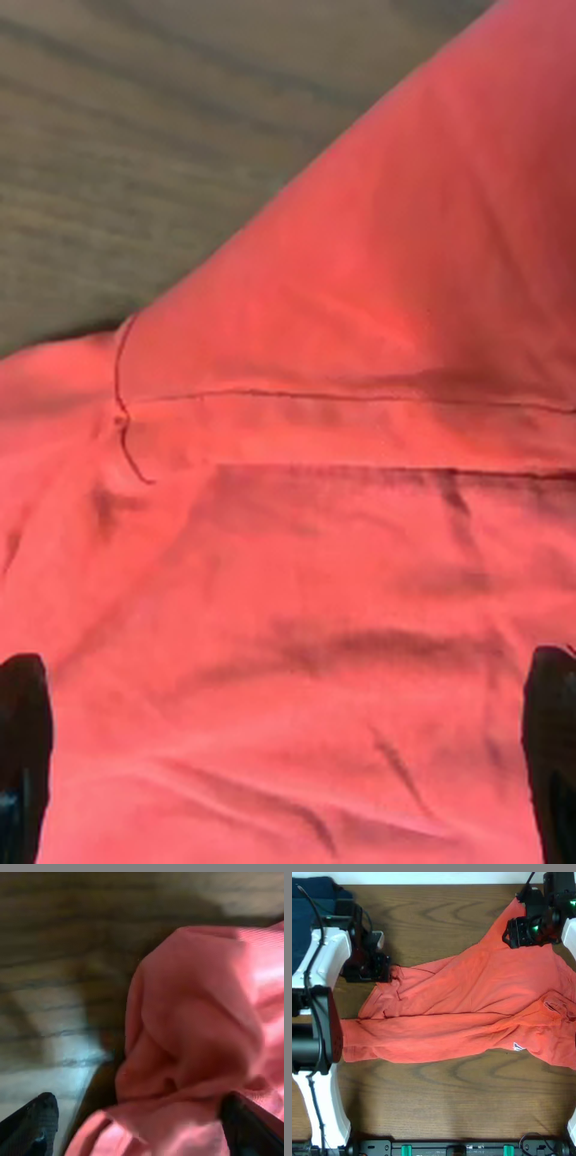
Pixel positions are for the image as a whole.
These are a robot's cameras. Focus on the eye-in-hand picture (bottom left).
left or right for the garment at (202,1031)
I'd say right.
